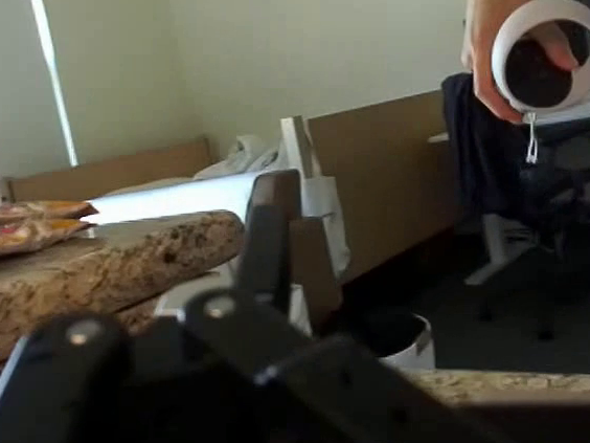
Compare the depth of the point at (x=431, y=8) and the point at (x=2, y=394). Which is farther?
(A) the point at (x=2, y=394) (B) the point at (x=431, y=8)
B
Need depth of the point at (x=427, y=411) from the camera.
(A) 0.05 m (B) 0.15 m (C) 0.09 m (D) 0.24 m
C
Distance of the point at (x=481, y=341) from the lens?
(A) 2.98 m (B) 1.53 m
A
Next: the point at (x=359, y=270) or the point at (x=188, y=171), which is closer to the camera?
(A) the point at (x=359, y=270) (B) the point at (x=188, y=171)
A
So how far away from us is the point at (x=506, y=301) in this picture?
(A) 6.61 m (B) 3.39 m
B
How far is the point at (x=2, y=394) from the point at (x=481, y=341)?
(A) 3.01 m (B) 6.29 m
A
